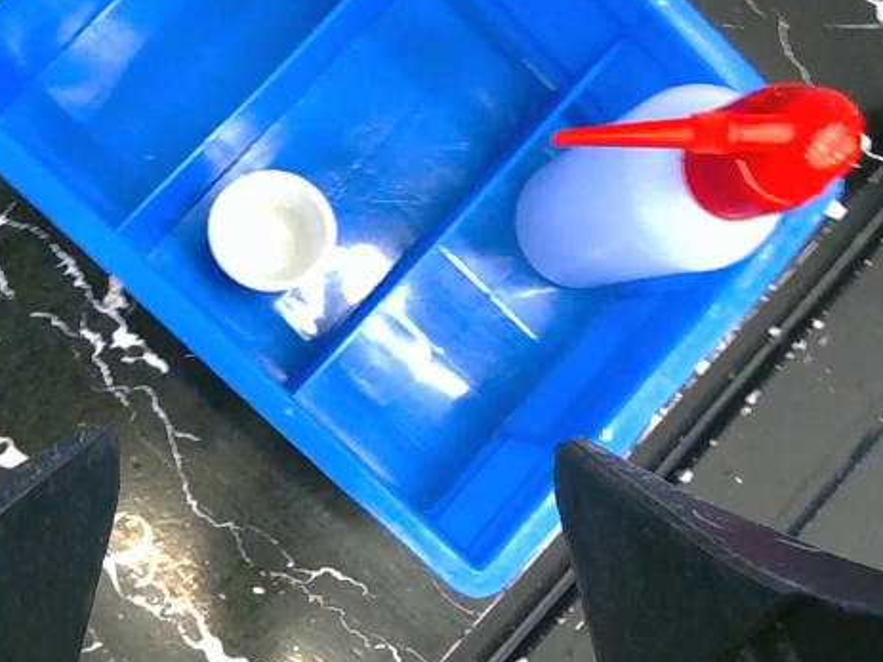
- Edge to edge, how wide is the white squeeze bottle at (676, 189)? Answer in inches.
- 2.3 in
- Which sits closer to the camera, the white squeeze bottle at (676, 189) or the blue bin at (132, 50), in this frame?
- the white squeeze bottle
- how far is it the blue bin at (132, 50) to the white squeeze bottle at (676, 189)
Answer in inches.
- 8.8 in
